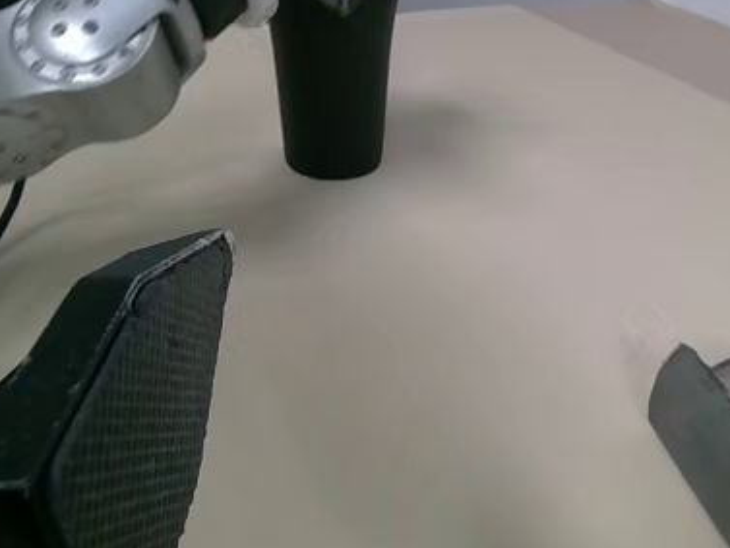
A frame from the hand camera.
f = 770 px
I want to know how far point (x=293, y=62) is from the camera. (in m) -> 0.410 meters.
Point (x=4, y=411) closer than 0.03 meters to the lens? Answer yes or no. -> No.
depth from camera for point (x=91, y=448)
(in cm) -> 6.5 centimeters.
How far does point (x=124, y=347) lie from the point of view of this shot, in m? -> 0.070 meters.
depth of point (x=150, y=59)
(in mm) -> 293 millimeters.
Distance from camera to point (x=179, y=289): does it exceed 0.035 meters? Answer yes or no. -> Yes.
